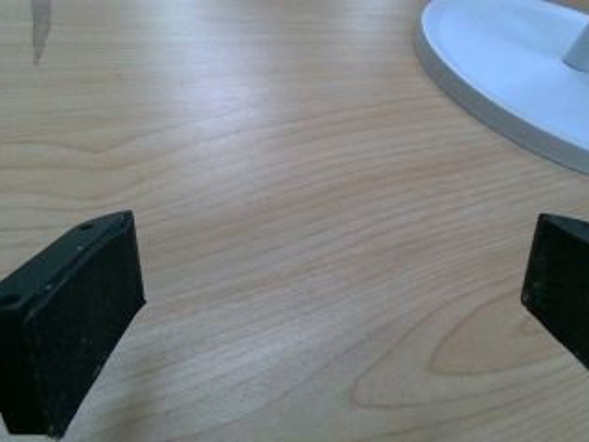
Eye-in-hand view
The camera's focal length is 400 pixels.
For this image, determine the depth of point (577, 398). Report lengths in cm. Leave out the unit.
12.3
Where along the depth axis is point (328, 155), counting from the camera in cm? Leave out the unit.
17.5
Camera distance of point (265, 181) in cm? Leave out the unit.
15.9
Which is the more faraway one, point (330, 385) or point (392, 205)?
point (392, 205)
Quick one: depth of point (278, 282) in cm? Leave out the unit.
13.1
